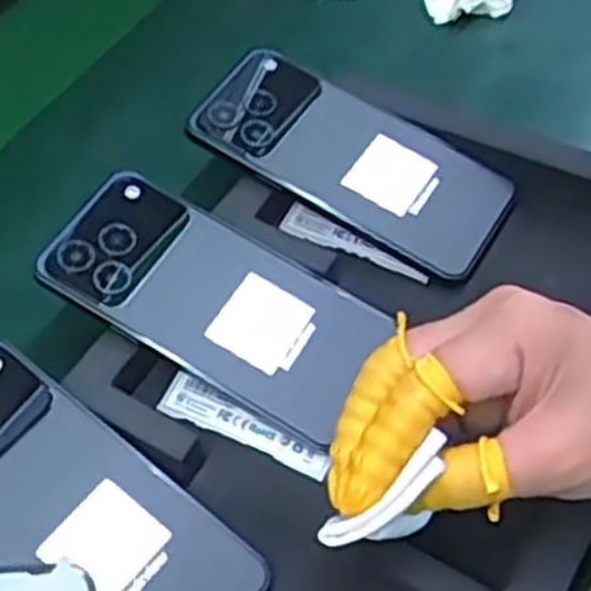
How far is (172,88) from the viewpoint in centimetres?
57.6

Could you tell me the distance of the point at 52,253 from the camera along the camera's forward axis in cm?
41.5

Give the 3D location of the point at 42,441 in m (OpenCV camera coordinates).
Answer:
(-0.105, 0.061, 0.373)

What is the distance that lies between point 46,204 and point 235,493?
0.225m

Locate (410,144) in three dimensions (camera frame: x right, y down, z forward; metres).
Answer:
(0.059, -0.079, 0.488)

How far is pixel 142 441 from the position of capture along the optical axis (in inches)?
15.03

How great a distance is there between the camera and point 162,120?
56.3cm

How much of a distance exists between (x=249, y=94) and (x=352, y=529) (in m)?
0.257

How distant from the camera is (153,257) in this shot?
1.396ft

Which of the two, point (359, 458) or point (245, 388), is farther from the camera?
point (245, 388)

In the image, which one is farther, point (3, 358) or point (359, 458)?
point (3, 358)

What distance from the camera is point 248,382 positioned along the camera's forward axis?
40.3cm

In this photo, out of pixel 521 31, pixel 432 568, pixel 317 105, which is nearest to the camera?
pixel 432 568

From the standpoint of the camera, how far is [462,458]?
0.312 m

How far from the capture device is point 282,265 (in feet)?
1.438

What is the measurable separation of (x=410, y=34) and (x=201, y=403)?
28.9 cm

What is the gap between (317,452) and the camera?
39.6 centimetres

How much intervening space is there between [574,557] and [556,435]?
8.4 cm

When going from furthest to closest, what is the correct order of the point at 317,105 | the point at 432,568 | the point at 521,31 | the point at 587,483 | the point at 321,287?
the point at 521,31
the point at 317,105
the point at 321,287
the point at 432,568
the point at 587,483

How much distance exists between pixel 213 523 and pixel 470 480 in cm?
11.2

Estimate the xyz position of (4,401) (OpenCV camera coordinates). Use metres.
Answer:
(-0.122, 0.044, 0.377)

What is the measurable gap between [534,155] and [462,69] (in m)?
0.085

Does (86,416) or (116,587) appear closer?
(116,587)
